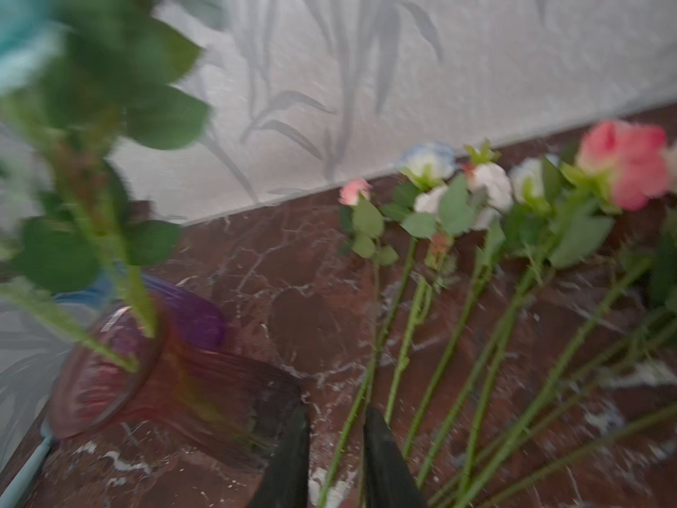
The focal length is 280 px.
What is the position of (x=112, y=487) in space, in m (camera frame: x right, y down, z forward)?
(-0.317, 0.305, 0.391)

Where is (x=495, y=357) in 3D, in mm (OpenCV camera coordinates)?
(161, 99, 294)

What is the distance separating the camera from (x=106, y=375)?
0.220 m

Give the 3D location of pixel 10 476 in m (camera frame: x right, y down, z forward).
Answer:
(-0.578, 0.365, 0.487)

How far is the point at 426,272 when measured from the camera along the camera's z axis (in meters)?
0.385

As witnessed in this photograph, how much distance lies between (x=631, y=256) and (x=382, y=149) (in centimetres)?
38.0

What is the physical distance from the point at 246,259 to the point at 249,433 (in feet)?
1.116

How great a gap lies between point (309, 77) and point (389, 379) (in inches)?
17.55

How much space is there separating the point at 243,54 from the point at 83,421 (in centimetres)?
49.3

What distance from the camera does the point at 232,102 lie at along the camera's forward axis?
525 millimetres

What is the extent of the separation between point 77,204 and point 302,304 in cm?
31.9

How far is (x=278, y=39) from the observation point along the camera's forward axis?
44.0cm

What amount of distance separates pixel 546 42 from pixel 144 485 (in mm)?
776

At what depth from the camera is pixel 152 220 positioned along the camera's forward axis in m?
0.186

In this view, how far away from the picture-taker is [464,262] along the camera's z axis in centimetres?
37.2

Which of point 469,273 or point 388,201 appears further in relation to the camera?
point 388,201

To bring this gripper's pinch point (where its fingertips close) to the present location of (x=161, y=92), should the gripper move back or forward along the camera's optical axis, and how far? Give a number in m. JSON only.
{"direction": "forward", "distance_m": 0.037}

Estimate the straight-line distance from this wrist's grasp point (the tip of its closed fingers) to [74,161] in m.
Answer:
0.162

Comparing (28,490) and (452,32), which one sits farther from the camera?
(28,490)

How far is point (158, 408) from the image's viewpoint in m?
0.198

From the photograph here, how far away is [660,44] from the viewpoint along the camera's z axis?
0.375 m

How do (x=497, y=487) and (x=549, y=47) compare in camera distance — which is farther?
(x=549, y=47)

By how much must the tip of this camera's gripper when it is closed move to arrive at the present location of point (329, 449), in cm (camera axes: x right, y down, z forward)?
(-0.9, 14.7, 21.4)

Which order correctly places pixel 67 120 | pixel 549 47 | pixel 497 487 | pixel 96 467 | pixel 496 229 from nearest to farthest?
pixel 67 120 → pixel 497 487 → pixel 496 229 → pixel 549 47 → pixel 96 467

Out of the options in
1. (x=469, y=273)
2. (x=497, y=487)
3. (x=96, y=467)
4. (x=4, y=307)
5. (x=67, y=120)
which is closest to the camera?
(x=67, y=120)

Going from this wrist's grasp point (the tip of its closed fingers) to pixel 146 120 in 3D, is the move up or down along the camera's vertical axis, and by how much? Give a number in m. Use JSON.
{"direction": "up", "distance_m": 0.111}

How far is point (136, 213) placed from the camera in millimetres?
178
